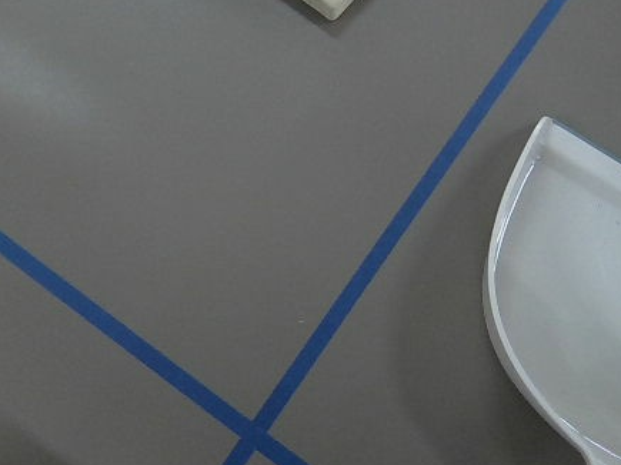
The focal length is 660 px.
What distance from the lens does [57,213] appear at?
39.3 cm

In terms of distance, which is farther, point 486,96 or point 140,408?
point 486,96

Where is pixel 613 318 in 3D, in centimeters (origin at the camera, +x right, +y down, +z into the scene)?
(16.9, 4.8, 36.5)

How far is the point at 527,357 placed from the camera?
36.2 centimetres

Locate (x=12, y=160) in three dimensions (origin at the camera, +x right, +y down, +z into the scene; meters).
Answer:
(-0.177, -0.043, 0.401)

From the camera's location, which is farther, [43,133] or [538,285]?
[43,133]

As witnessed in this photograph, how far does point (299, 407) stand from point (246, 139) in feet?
0.52

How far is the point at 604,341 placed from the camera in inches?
14.28

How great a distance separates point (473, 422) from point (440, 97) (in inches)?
7.47

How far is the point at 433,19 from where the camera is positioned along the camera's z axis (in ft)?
1.35

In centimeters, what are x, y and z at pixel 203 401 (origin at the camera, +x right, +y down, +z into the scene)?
(-5.8, 9.1, 36.7)

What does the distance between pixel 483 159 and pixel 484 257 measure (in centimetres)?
6.0

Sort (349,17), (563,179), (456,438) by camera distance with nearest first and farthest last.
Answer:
(456,438) → (563,179) → (349,17)

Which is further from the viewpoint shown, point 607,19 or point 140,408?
point 607,19

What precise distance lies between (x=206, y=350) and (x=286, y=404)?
5.3 cm

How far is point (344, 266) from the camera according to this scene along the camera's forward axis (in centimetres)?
38.0

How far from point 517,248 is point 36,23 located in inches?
12.83

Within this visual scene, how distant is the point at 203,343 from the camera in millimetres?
373

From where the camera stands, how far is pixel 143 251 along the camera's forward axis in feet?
1.26

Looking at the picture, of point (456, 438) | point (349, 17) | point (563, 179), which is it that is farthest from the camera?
point (349, 17)

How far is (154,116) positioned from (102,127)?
32 mm

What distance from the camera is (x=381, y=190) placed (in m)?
0.39

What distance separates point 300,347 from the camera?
0.37 metres
